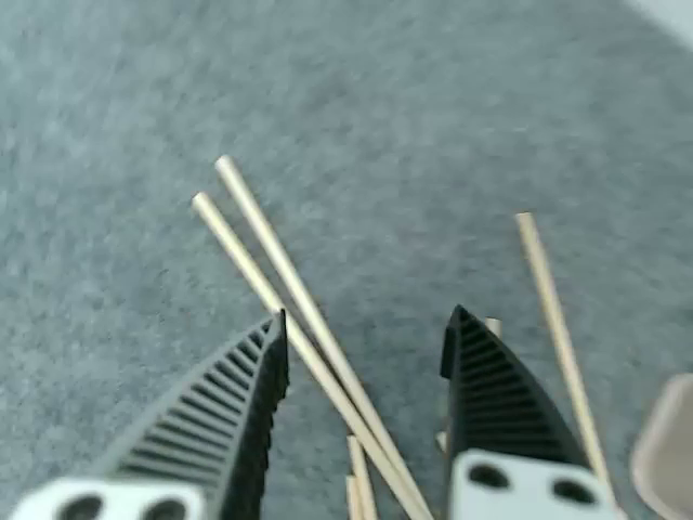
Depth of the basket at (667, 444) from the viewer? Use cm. Approximately 22.7cm.
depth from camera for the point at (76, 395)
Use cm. Approximately 20.8cm.
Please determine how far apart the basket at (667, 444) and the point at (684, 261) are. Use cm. Approximately 9.9cm.
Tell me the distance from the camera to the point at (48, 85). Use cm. Approximately 23.8cm.
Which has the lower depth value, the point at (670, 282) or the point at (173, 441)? The point at (173, 441).
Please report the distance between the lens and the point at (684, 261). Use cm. Approximately 26.5cm.
